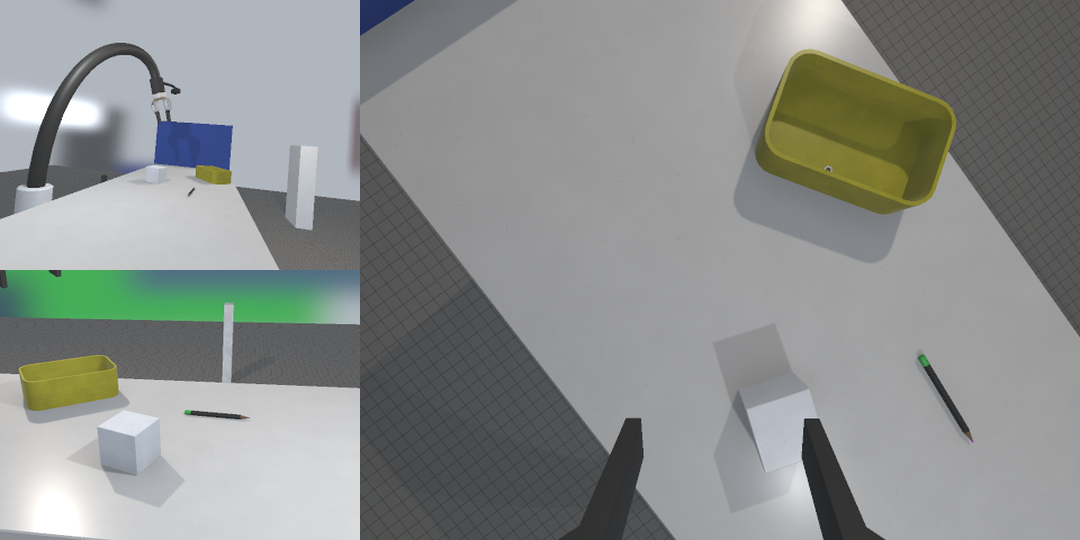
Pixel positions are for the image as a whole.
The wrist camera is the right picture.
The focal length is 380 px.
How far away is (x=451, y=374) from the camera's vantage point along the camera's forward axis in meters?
1.227

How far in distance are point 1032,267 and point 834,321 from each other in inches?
53.40

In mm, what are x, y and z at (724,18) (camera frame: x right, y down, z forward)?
(5, -298, 449)

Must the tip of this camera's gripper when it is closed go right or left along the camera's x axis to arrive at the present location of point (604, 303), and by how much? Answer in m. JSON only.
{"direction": "left", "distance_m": 0.134}

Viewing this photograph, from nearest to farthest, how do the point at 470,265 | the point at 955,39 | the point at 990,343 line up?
the point at 470,265 → the point at 990,343 → the point at 955,39

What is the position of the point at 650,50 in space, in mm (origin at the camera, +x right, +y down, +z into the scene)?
(-81, -257, 443)

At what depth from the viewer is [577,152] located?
43.6 centimetres

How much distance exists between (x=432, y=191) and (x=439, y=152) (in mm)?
45

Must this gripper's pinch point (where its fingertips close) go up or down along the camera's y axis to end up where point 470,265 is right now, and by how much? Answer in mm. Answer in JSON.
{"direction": "up", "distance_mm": 79}

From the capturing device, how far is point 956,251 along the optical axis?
468 millimetres

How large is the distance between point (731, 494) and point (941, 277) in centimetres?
36.3

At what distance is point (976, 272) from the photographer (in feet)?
1.542

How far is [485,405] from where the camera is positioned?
1.234 meters

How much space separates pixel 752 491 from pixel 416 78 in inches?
23.87

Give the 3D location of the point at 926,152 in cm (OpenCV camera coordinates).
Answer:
(23.9, -13.6, 44.0)

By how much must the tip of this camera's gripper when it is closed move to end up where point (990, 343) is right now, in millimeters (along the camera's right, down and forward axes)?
(334, 17, 303)

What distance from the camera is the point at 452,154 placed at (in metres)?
0.426

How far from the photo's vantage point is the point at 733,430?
0.447m

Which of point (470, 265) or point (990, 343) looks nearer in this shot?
point (470, 265)

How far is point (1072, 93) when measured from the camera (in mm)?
1390

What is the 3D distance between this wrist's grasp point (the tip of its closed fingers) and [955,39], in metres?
1.713

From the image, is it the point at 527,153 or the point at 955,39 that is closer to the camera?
the point at 527,153

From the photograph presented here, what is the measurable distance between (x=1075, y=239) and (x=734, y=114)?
158.8 centimetres

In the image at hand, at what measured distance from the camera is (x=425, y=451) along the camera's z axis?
1.219m

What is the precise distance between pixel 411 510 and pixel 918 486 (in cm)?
152.7

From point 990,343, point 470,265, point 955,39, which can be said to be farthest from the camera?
point 955,39
